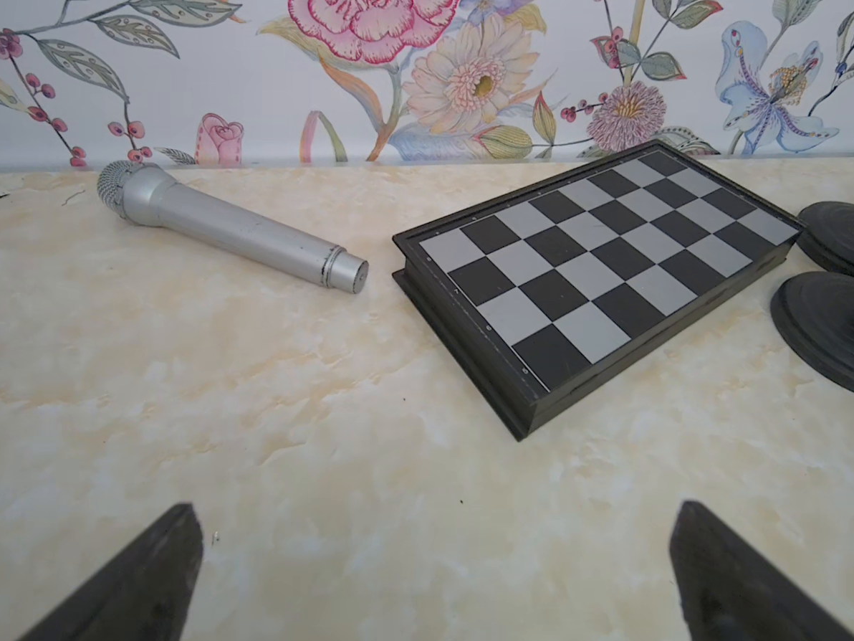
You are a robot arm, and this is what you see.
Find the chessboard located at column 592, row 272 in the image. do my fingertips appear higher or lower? lower
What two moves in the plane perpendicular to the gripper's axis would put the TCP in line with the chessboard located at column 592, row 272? right 109 mm, down 75 mm
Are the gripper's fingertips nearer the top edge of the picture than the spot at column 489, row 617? yes
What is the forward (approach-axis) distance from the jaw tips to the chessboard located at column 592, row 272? 240 mm
